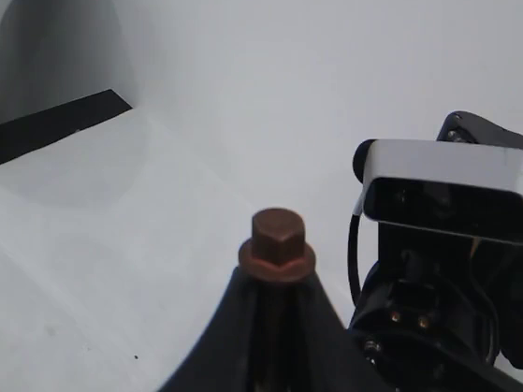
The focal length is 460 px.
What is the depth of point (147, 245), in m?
0.556
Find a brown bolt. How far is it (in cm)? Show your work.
Position in the image: (277, 240)
Edge pixels: (276, 209), (276, 281)
Size in pixels = 281 - 209 = 72 px
Physical size ≈ 1.6 cm
Distance from the camera = focal length · physical size / size in pixels = 460 · 1.6 / 72 = 10.2 cm
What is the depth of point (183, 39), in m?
0.615
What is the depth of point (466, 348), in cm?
19.0
